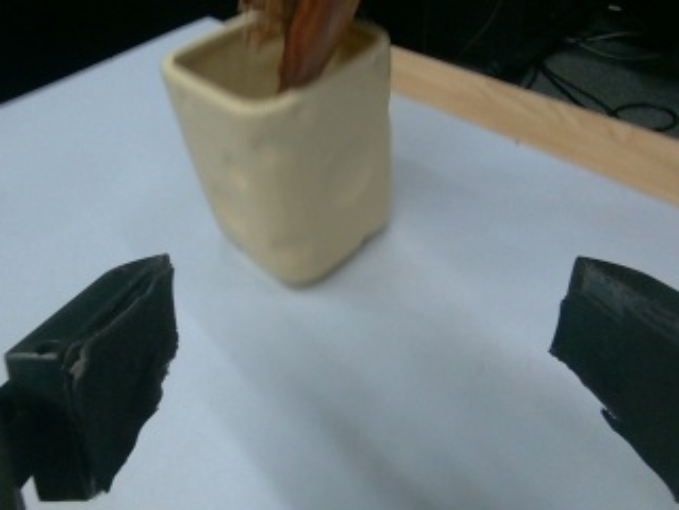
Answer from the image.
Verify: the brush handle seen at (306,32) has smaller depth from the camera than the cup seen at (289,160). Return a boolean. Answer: true
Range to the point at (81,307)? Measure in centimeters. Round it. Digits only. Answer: 7
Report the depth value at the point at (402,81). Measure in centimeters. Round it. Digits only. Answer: 43
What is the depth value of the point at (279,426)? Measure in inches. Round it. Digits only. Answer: 8
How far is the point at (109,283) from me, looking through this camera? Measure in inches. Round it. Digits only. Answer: 3
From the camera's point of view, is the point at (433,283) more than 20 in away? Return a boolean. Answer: false
